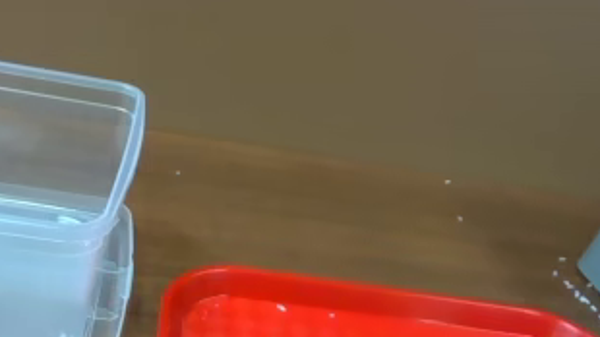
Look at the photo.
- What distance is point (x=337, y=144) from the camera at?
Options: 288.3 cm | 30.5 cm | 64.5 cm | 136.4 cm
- 64.5 cm
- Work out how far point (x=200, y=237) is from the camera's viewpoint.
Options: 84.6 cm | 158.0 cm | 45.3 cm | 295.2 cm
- 45.3 cm
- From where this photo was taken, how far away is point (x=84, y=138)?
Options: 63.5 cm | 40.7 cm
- 40.7 cm
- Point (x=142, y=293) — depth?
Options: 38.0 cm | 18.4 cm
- 38.0 cm
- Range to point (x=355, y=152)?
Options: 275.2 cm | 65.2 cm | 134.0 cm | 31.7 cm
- 65.2 cm
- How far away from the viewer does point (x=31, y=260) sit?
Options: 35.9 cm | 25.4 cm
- 25.4 cm
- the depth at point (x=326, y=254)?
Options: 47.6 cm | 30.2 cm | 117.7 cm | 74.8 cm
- 47.6 cm
